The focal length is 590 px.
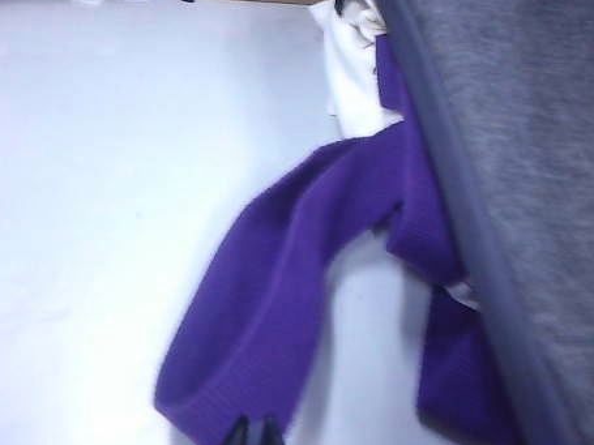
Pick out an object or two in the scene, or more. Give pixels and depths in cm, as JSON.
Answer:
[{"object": "purple strap", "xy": [278, 264], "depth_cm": 22.2}]

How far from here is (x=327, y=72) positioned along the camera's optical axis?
0.351 m

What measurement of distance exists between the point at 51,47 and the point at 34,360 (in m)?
0.242

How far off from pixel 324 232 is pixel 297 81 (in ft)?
0.538

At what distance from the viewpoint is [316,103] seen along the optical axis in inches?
14.30

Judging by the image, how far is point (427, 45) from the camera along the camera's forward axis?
24.0 cm

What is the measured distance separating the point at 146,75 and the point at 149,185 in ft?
0.349

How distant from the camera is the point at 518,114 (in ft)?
0.704

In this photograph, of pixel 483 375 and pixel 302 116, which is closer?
pixel 483 375

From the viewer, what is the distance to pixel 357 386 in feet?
0.768

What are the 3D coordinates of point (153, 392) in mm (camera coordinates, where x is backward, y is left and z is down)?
(-228, 54, 64)

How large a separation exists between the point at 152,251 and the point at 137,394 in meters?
0.071

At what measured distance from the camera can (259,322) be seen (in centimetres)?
20.2

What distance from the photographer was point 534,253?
17.3cm

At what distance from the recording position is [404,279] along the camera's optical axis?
27.1cm

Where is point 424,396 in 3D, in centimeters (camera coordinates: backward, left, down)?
(-21.7, -4.6, 6.3)

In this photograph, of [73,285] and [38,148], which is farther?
[38,148]

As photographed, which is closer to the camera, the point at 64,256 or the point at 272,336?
the point at 272,336
